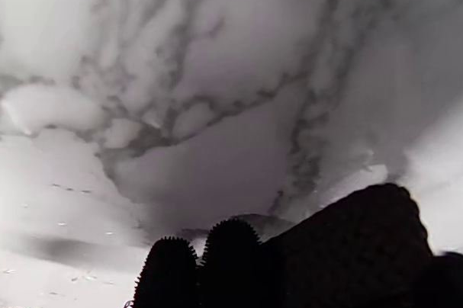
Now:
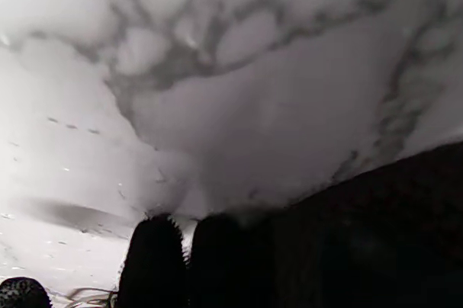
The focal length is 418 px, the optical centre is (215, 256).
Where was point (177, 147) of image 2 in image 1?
[148, 199]
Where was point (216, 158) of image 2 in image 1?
[179, 205]
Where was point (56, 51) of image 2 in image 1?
[62, 136]
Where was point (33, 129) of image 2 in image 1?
[39, 193]
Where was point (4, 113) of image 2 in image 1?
[18, 183]
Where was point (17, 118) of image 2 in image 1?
[27, 186]
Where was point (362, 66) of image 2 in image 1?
[271, 131]
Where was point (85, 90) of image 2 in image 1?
[81, 161]
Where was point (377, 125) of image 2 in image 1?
[292, 170]
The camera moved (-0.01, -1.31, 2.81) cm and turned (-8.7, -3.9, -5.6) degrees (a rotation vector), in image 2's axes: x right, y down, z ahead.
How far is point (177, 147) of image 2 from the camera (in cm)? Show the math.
In image 1: (148, 199)
Lens distortion: small
Corrected for the turn = (148, 199) rotated by (8.7, 3.9, 5.6) degrees = (184, 128)
Parallax in y = 128 - 147 = -19 px
Pixels from centre = 128 - 256 = -128 px
Depth = (focal length × move down - pixels from centre × move ahead) / parallax = (418 × (-1.31) - (-128) × 2.81) / (-19) = (-547.58 - (-359.68)) / (-19) = -187.9 / (-19) = 9.9 cm
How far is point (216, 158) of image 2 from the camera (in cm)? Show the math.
In image 1: (179, 205)
Lens distortion: small
Corrected for the turn = (179, 205) rotated by (8.7, 3.9, 5.6) degrees = (215, 137)
Parallax in y = 137 - 158 = -21 px
Pixels from centre = 137 - 256 = -119 px
Depth = (focal length × move down - pixels from centre × move ahead) / parallax = (418 × (-1.31) - (-119) × 2.81) / (-21) = (-547.58 - (-334.39)) / (-21) = -213.19 / (-21) = 10.2 cm
